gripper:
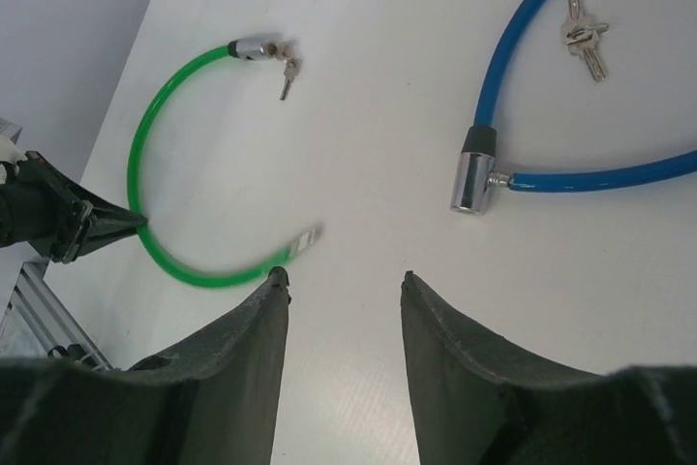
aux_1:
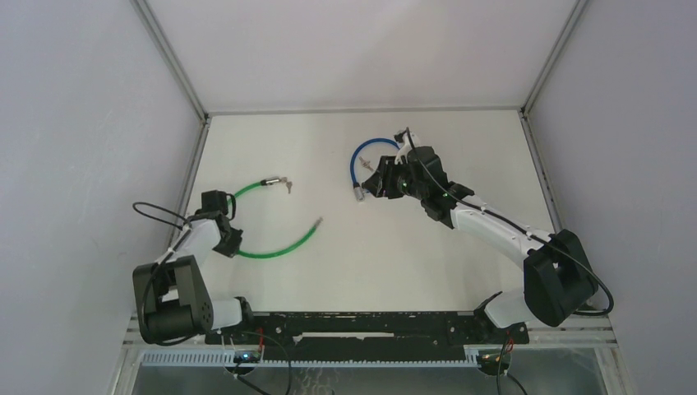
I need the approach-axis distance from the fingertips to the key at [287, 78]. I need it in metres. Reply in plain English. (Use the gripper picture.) Approx. 0.298 m.
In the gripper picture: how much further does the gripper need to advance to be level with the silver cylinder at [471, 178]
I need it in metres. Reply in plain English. Approx. 0.124 m.
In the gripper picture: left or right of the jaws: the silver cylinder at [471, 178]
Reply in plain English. Right.
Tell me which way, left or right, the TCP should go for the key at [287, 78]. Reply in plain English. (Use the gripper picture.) That's left.
